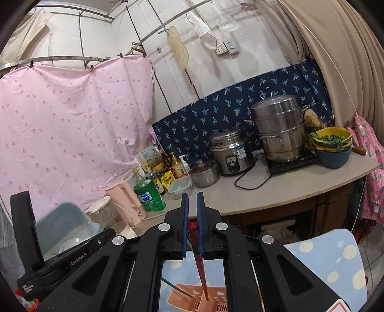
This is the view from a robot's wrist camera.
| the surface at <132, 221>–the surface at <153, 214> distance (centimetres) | 13 |
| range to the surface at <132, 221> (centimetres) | 67 |
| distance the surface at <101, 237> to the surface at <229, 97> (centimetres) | 104 |
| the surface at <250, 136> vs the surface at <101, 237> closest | surface at <101, 237> |
